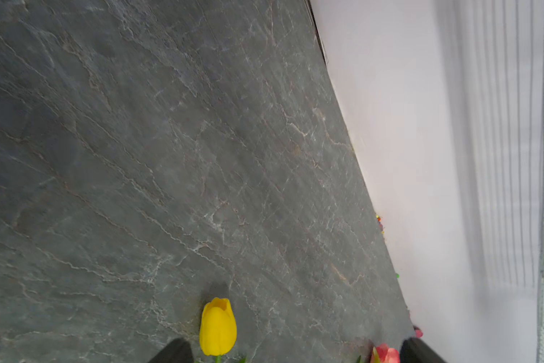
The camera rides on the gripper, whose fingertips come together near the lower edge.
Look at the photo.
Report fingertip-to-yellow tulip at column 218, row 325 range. 14.4 centimetres
